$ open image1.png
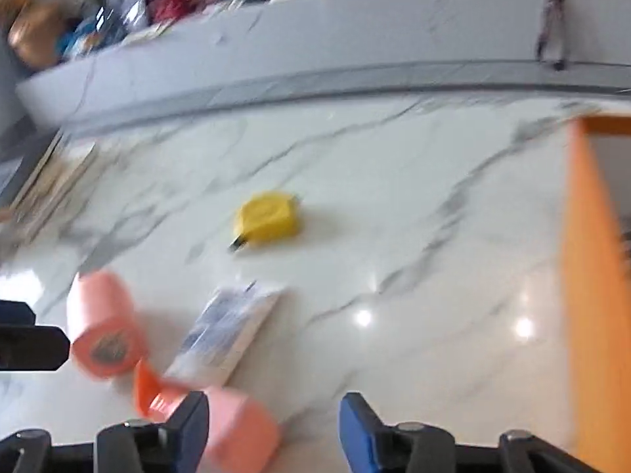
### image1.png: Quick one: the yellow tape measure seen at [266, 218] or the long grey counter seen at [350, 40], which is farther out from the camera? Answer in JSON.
{"value": "long grey counter"}

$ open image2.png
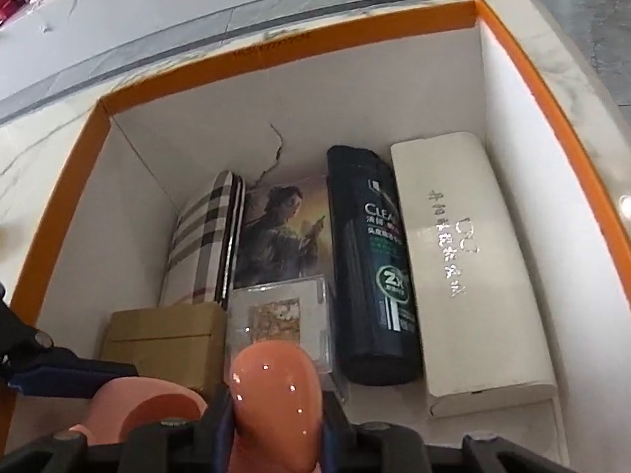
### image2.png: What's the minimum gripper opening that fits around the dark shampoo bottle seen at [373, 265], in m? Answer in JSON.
{"value_m": 0.038}

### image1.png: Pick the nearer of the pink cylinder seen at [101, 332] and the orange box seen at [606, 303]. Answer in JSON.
{"value": "orange box"}

